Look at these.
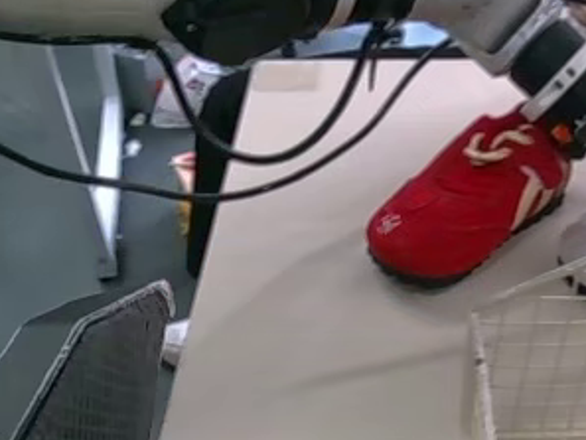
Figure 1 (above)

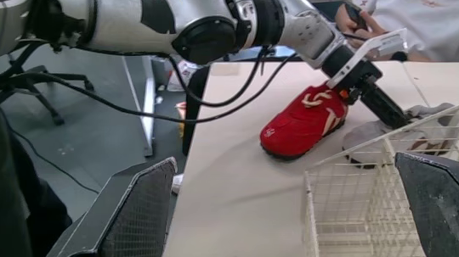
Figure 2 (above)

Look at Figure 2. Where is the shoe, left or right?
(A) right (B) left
A
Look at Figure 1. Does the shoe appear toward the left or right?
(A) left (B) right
B
